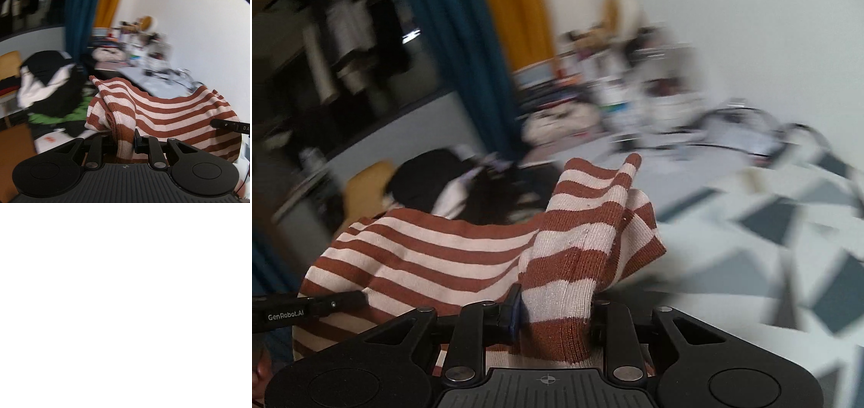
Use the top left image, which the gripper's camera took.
What depth does the camera see the blue curtain at (78,31) at? (Unit: millimetres) 821
Given the white wall at (203,39) and point (113,138), return the one farther from the camera. white wall at (203,39)
If you stretched a string from the white wall at (203,39) straight to the blue curtain at (78,31), how long would it be? (Unit: millimetres) 1026
How far is point (68,44) from where the picture was taken? (Unit: millimetres) 914
Point (93,45) is how far from the camera? (Unit: millimetres) 946
Which is at less depth: point (149,9) or point (44,99)? point (44,99)
how far away is point (113,138) from point (44,99)
(Unit: millimetres) 596
what depth is point (104,164) at
(Unit: millimetres) 62
